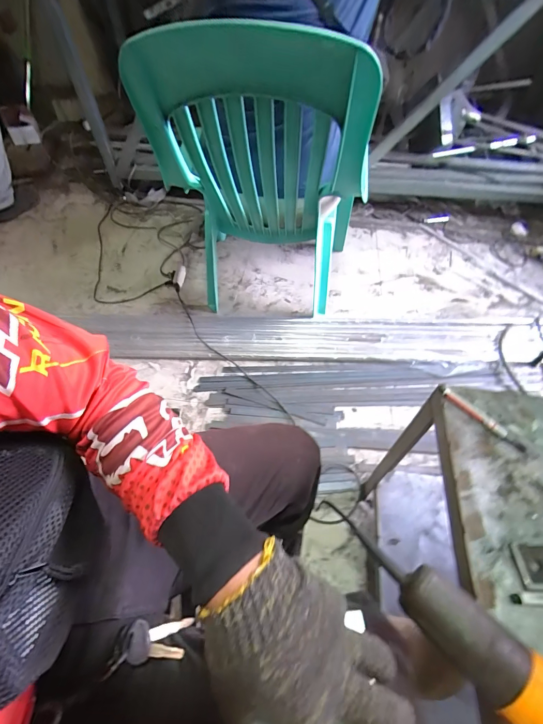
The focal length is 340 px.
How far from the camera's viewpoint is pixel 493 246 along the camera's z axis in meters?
1.523

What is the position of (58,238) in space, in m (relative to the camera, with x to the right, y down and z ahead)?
(-1.009, -0.586, 1.589)

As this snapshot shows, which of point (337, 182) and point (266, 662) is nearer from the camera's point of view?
point (266, 662)

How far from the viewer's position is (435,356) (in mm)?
1183

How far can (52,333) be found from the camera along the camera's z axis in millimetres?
295

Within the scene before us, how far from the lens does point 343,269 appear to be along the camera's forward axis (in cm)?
150.8

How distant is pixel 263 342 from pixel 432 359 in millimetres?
603

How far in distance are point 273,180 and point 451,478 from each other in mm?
870

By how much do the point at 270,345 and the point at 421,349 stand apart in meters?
0.540

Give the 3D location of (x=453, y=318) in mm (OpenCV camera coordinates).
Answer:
(701, -166, 1296)

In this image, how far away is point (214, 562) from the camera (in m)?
0.238

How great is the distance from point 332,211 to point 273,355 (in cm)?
52.3

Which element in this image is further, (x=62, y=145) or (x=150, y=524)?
(x=62, y=145)

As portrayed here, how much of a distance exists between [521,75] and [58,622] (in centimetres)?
252.8

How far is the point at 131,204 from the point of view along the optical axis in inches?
69.47

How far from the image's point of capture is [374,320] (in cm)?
128.3

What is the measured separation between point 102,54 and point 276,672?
2.804 metres

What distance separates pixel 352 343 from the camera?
123.2 cm

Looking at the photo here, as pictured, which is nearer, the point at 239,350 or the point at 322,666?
the point at 322,666

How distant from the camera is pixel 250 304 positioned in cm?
136.7

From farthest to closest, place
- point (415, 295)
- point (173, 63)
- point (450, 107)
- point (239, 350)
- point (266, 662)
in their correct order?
1. point (450, 107)
2. point (415, 295)
3. point (239, 350)
4. point (173, 63)
5. point (266, 662)

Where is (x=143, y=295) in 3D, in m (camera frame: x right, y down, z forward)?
(-0.521, -0.271, 1.368)

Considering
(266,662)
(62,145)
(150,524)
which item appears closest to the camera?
(266,662)
